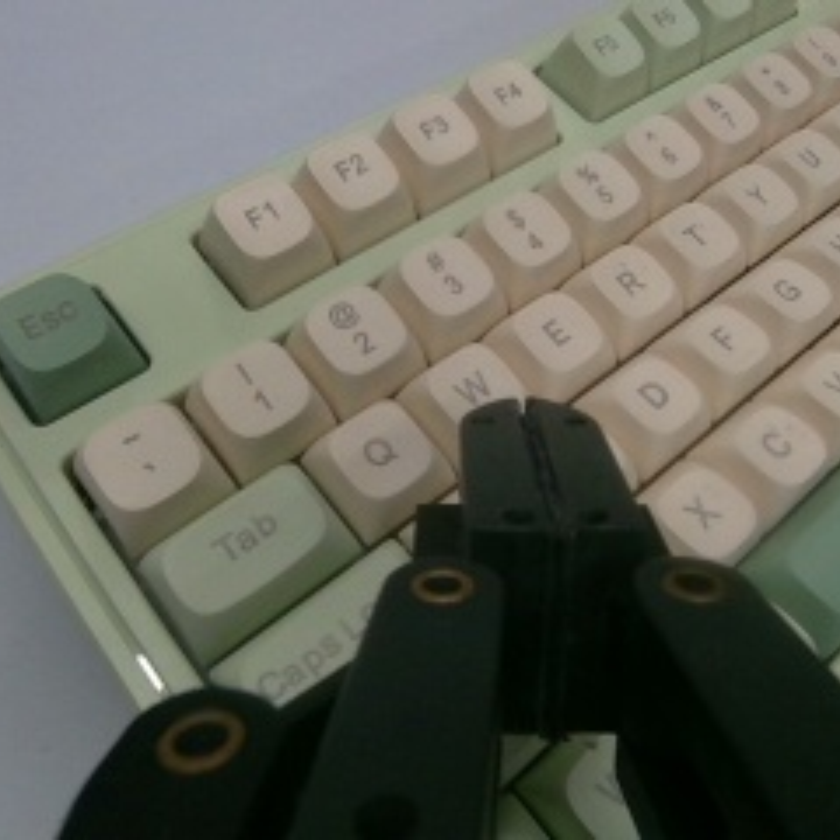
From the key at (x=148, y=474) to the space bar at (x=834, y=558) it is four inches.
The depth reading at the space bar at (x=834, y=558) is five inches.
